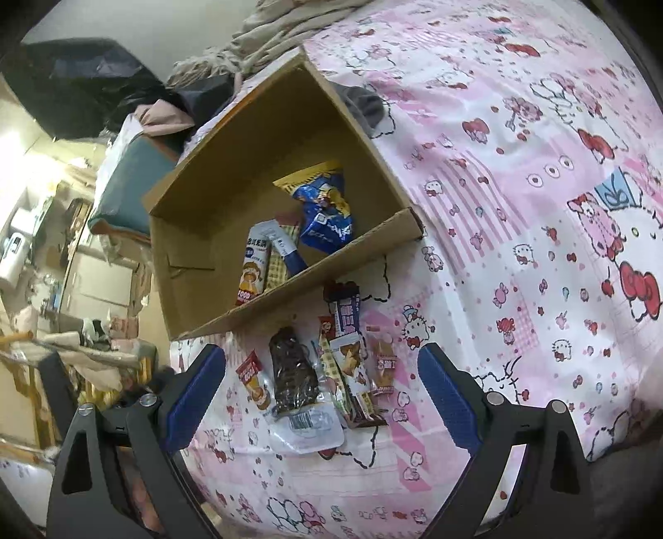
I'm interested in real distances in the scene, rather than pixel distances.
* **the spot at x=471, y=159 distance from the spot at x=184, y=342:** 49.3 centimeters
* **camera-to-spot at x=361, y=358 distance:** 20.7 centimeters
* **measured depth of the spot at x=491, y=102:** 18.4 centimeters
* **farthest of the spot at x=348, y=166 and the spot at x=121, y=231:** the spot at x=121, y=231
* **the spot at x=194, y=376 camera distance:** 8.3 centimeters
